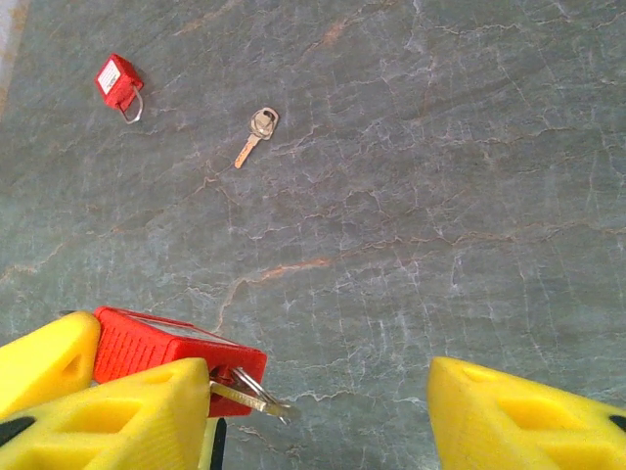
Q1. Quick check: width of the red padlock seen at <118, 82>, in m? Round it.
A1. approx. 0.04 meters

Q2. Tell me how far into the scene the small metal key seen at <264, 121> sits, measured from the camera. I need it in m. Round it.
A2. approx. 0.29 meters

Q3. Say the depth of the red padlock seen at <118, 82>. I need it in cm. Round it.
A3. approx. 37 centimeters

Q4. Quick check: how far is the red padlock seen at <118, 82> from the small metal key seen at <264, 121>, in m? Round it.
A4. approx. 0.19 meters

